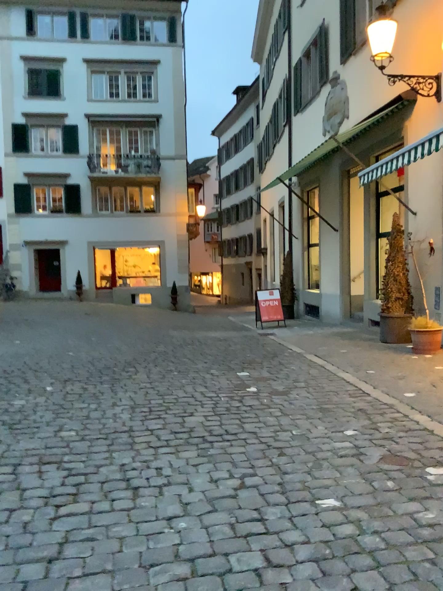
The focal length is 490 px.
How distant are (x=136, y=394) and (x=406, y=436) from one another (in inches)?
100

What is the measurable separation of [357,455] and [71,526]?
6.28 ft

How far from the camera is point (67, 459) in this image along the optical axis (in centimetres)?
330

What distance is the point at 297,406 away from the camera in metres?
4.53

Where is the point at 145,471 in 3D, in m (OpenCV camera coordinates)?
(-0.48, 1.16, 3.11)

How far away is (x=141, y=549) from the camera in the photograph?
88.3 inches

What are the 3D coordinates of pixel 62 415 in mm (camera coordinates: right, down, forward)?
(-1361, 1088, 4207)

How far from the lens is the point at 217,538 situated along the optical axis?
2.34m

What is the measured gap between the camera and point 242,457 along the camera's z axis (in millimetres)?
3342

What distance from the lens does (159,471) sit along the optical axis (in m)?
3.12

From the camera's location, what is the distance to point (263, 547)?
7.43 feet

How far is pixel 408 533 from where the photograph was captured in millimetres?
2355

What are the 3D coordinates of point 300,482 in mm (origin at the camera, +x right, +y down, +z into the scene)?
(476, 1159, 2932)

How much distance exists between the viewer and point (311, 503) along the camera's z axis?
105 inches
